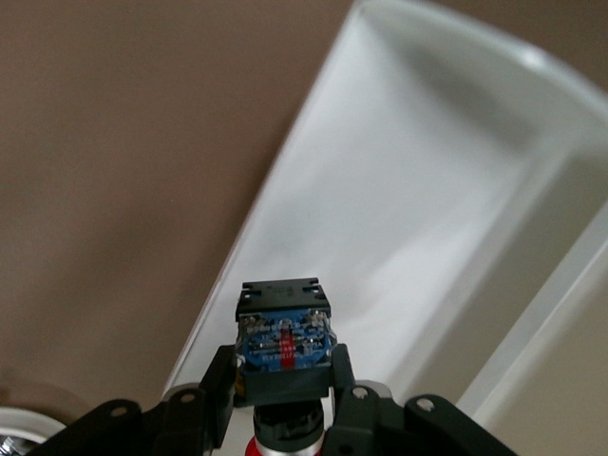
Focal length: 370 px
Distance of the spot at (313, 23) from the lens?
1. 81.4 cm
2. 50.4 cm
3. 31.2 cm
3
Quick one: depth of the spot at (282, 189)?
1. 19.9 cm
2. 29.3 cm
1
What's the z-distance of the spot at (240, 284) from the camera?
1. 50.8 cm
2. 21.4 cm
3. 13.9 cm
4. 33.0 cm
2
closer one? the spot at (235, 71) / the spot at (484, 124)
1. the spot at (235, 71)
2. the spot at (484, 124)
2
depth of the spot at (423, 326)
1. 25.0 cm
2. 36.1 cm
1
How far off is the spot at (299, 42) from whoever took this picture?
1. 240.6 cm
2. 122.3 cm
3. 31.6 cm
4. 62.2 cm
3
